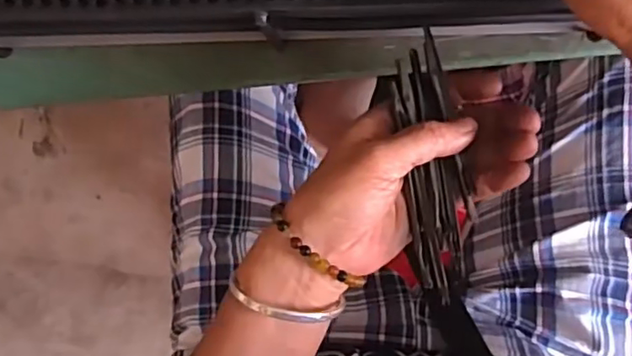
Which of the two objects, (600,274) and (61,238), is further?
(61,238)

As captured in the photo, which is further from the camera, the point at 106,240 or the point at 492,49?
the point at 106,240

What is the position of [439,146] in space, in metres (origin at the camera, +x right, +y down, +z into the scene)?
(0.063, -0.016, 0.304)

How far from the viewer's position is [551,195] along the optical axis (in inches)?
18.82

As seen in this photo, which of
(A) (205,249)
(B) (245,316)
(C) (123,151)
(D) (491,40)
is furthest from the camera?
(C) (123,151)

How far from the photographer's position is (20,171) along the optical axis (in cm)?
112.1

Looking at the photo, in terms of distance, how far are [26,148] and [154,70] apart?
0.77 meters

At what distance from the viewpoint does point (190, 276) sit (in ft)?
1.65

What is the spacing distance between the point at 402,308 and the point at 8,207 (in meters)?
0.93

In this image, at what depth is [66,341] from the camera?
3.724ft

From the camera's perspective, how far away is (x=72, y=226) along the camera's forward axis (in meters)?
1.12

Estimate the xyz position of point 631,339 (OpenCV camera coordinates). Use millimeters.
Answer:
(236, 121, 441)

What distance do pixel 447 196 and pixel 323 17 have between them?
13.7 cm

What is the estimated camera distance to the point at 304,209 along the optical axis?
0.994ft

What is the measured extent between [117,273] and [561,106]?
0.86 m

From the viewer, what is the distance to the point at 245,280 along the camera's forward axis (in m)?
0.32

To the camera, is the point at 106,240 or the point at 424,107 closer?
the point at 424,107

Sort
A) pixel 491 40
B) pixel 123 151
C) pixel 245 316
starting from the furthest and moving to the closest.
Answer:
pixel 123 151
pixel 491 40
pixel 245 316

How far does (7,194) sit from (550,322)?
102.1 cm

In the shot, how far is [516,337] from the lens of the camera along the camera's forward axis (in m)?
0.44

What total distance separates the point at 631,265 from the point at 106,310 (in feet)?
3.10

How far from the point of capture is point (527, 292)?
1.499 ft

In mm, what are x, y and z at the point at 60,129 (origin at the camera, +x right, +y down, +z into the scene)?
(-469, -89, 1097)
